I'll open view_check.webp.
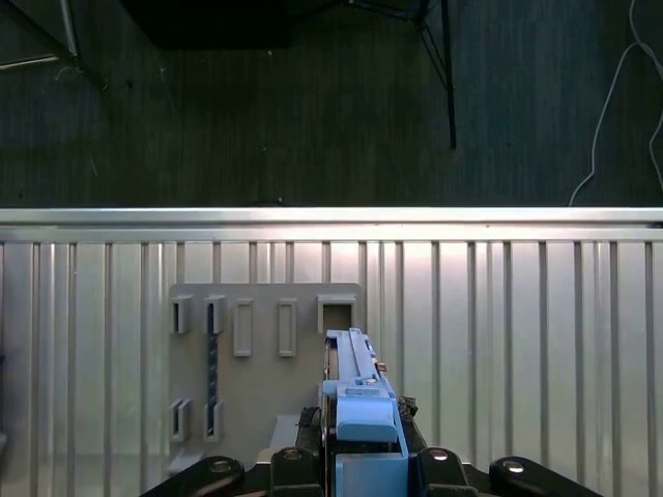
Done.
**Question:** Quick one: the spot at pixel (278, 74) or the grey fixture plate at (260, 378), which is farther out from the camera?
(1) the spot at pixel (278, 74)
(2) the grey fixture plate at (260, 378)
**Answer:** (1) the spot at pixel (278, 74)

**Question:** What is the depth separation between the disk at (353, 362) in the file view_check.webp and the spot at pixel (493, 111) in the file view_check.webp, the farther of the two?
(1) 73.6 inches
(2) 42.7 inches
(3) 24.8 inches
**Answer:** (2) 42.7 inches

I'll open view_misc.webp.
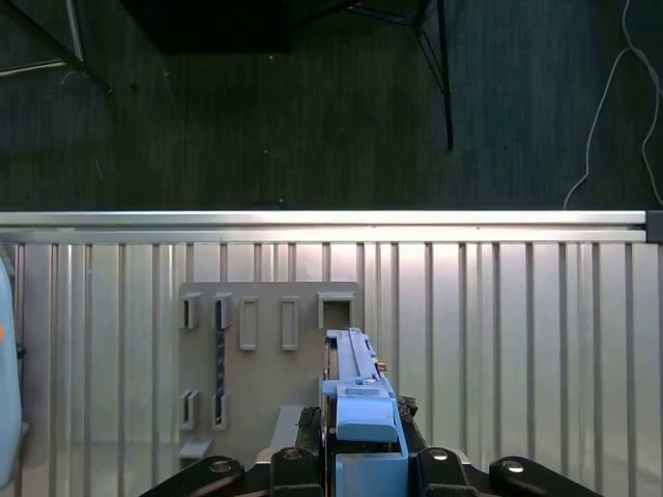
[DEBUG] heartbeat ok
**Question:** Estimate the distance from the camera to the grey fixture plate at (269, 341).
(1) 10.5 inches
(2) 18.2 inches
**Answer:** (2) 18.2 inches

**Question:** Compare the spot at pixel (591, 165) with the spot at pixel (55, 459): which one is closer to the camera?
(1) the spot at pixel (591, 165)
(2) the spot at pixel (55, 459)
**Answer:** (2) the spot at pixel (55, 459)

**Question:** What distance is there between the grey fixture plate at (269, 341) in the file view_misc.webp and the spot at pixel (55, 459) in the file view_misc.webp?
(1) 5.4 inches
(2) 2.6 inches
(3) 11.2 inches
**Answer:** (3) 11.2 inches

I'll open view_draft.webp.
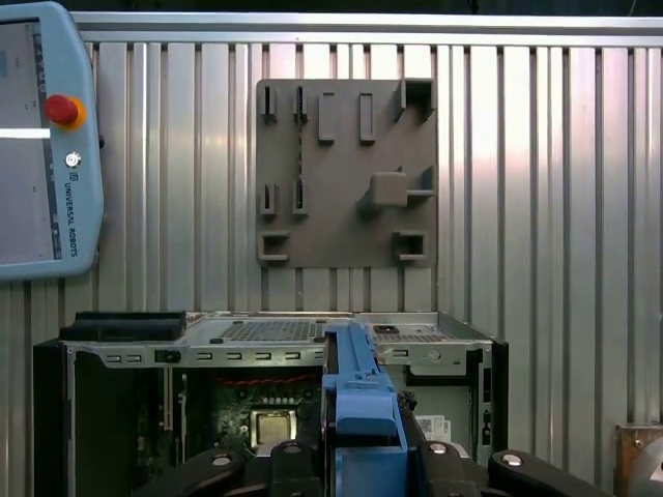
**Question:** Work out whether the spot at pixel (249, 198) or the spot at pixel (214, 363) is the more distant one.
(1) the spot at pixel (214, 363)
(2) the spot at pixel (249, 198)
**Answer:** (2) the spot at pixel (249, 198)

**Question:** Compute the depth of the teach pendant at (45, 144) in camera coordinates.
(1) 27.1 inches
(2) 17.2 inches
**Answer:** (2) 17.2 inches

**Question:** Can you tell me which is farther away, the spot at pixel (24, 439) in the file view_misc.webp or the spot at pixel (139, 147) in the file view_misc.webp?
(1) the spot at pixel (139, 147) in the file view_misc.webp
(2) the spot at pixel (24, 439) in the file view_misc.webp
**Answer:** (1) the spot at pixel (139, 147) in the file view_misc.webp

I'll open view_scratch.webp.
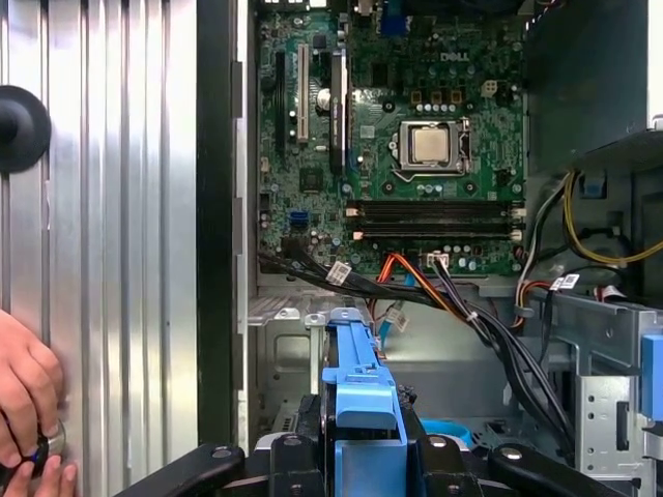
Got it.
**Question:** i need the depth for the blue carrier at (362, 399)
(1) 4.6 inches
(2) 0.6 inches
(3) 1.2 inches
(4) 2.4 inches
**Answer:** (1) 4.6 inches

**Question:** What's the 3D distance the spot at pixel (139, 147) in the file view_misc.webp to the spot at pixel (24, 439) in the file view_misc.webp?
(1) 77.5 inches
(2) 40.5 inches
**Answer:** (2) 40.5 inches

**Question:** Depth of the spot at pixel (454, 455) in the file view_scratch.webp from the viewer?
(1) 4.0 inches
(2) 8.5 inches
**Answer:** (1) 4.0 inches

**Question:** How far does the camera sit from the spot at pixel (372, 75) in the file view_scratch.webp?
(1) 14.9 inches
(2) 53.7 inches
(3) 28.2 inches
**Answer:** (1) 14.9 inches

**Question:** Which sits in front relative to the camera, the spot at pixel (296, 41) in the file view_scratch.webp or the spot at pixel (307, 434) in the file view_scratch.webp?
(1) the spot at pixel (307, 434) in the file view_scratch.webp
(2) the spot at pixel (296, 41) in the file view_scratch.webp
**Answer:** (1) the spot at pixel (307, 434) in the file view_scratch.webp

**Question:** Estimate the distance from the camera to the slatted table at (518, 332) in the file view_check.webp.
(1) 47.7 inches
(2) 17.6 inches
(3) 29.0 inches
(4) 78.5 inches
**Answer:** (2) 17.6 inches

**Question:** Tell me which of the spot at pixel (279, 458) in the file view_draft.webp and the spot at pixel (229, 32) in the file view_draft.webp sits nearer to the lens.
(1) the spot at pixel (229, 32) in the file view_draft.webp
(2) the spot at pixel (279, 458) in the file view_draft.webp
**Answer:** (2) the spot at pixel (279, 458) in the file view_draft.webp

